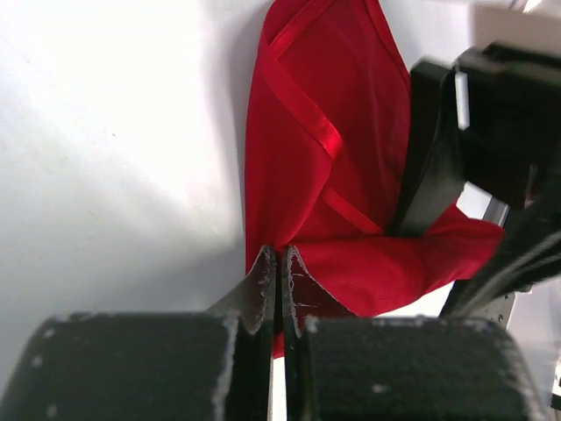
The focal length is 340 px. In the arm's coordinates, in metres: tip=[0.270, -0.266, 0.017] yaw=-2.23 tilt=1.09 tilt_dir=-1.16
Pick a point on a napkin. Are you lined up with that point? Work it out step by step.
Napkin: at (333, 202)
Spot straight below the gripper: (262, 252)
Offset right in the picture ≈ 0.046 m
Offset up in the picture ≈ 0.024 m
Picture right, in the arm's axes = (cos(yaw), sin(yaw)) = (cos(-2.23), sin(-2.23)) = (-0.612, -0.790)
Picture up, in the arm's axes = (-sin(yaw), cos(yaw)) = (0.790, -0.612)
Move = offset right × picture right + offset up × picture up = 0.046 × (-0.612, -0.790) + 0.024 × (0.790, -0.612) = (-0.009, -0.051) m
New position = tip + move = (0.270, -0.266) + (-0.009, -0.051) = (0.261, -0.317) m
Length of the move = √((-0.009)² + (-0.051)²) = 0.052 m
Lined up (within 0.02 m)? 0.052 ≥ 0.02, so no
